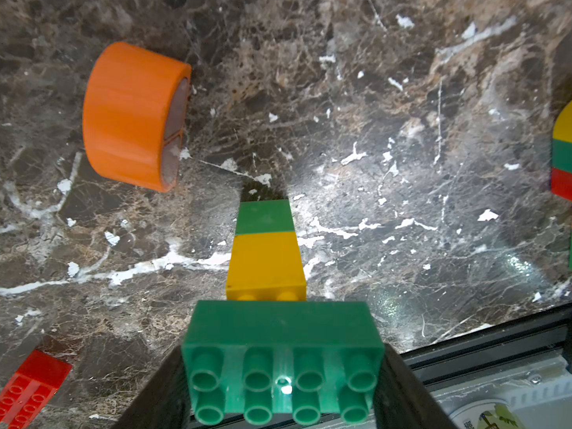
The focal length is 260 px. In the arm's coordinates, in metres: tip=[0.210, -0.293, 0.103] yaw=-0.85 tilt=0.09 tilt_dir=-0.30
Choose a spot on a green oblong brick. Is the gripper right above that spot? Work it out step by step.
Green oblong brick: pixel (281, 366)
Where the gripper would land: (280, 359)
Gap right in the picture ≈ -0.001 m
Gap up in the picture ≈ 0.011 m (measured in the arm's xy plane; from this camera angle, the point appears below the landing spot)
Picture right, in the arm's axes = (cos(yaw), sin(yaw)) = (cos(-0.85), sin(-0.85)) = (0.660, -0.751)
Picture up, in the arm's axes = (-sin(yaw), cos(yaw)) = (0.751, 0.660)
Move = gap right × picture right + gap up × picture up = -0.001 × (0.660, -0.751) + 0.011 × (0.751, 0.660) = (0.008, 0.008) m
Target = tip + move = (0.210, -0.293) + (0.008, 0.008) = (0.218, -0.285) m
Distance to move = √(0.008² + 0.008²) = 0.011 m
Lined up (within 0.02 m)? 0.011 < 0.02, so yes
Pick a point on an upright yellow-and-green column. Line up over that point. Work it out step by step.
Upright yellow-and-green column: pixel (264, 256)
Where the gripper would land: (280, 359)
Gap right in the picture ≈ -0.004 m
Gap up in the picture ≈ 0.020 m
Picture right, in the arm's axes = (cos(yaw), sin(yaw)) = (cos(-0.85), sin(-0.85)) = (0.660, -0.751)
Picture up, in the arm's axes = (-sin(yaw), cos(yaw)) = (0.751, 0.660)
Move = gap right × picture right + gap up × picture up = -0.004 × (0.660, -0.751) + 0.020 × (0.751, 0.660) = (0.012, 0.016) m
Target = tip + move = (0.210, -0.293) + (0.012, 0.016) = (0.222, -0.277) m
Distance to move = √(0.012² + 0.016²) = 0.02000 m
Lined up before moving (within 0.02 m)? 0.02000 ≥ 0.02, so no
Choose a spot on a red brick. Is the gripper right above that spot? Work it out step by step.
Red brick: pixel (28, 391)
Where the gripper would land: (280, 359)
Gap right in the picture ≈ -0.189 m
Gap up in the picture ≈ -0.114 m
Picture right, in the arm's axes = (cos(yaw), sin(yaw)) = (cos(-0.85), sin(-0.85)) = (0.660, -0.751)
Picture up, in the arm's axes = (-sin(yaw), cos(yaw)) = (0.751, 0.660)
Move = gap right × picture right + gap up × picture up = -0.189 × (0.660, -0.751) + (-0.114) × (0.751, 0.660) = (-0.210, 0.067) m
Target = tip + move = (0.210, -0.293) + (-0.210, 0.067) = (0.000, -0.226) m
Distance to move = √((-0.210)² + 0.067²) = 0.220 m
Lined up (within 0.02 m)? 0.220 ≥ 0.02, so no
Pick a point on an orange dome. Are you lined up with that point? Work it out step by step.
Orange dome: pixel (130, 117)
Where the gripper would land: (280, 359)
Gap right in the picture ≈ -0.058 m
Gap up in the picture ≈ 0.075 m
Picture right, in the arm's axes = (cos(yaw), sin(yaw)) = (cos(-0.85), sin(-0.85)) = (0.660, -0.751)
Picture up, in the arm's axes = (-sin(yaw), cos(yaw)) = (0.751, 0.660)
Move = gap right × picture right + gap up × picture up = -0.058 × (0.660, -0.751) + 0.075 × (0.751, 0.660) = (0.018, 0.093) m
Target = tip + move = (0.210, -0.293) + (0.018, 0.093) = (0.228, -0.200) m
Distance to move = √(0.018² + 0.093²) = 0.095 m
Lined up (within 0.02 m)? 0.095 ≥ 0.02, so no
